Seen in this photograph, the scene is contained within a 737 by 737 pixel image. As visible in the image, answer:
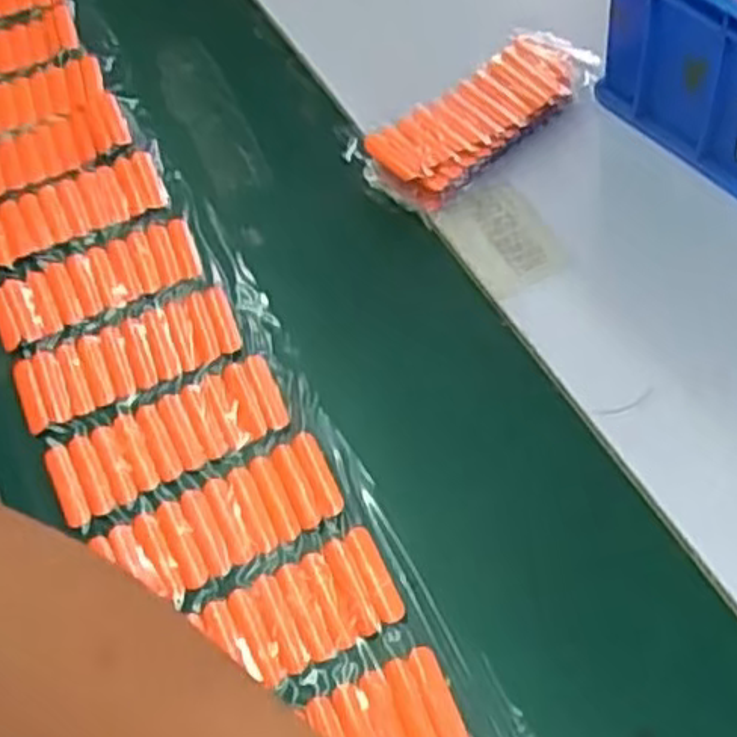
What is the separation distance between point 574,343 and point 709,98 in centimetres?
21.1

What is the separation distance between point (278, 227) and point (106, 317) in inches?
6.46

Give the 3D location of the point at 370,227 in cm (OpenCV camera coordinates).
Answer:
(0.3, -11.3, 74.5)

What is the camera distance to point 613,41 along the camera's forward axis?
706mm

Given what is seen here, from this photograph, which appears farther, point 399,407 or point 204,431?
point 399,407

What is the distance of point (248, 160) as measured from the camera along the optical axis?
0.793 metres

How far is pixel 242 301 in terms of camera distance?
70.0cm

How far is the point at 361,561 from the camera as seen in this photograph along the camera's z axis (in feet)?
1.813

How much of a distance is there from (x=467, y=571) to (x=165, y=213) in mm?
367

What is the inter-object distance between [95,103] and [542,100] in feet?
1.227

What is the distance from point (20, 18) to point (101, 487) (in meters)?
0.524

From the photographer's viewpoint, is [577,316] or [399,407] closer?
[577,316]

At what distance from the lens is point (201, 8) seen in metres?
0.929

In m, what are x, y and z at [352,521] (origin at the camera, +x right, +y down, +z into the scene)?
(-0.009, 0.096, 0.580)

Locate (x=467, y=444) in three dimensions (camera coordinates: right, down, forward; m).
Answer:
(0.071, 0.054, 0.653)

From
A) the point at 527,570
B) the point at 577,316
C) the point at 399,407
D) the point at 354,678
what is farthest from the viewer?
the point at 399,407

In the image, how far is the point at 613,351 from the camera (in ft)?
2.028

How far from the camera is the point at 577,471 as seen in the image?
23.01 inches

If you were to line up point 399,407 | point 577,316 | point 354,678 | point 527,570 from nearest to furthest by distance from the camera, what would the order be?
point 354,678 → point 527,570 → point 577,316 → point 399,407

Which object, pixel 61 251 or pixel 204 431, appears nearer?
pixel 204 431

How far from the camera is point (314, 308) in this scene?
2.516ft

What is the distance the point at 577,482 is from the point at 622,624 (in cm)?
9.7

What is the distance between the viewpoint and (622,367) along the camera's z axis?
610 millimetres
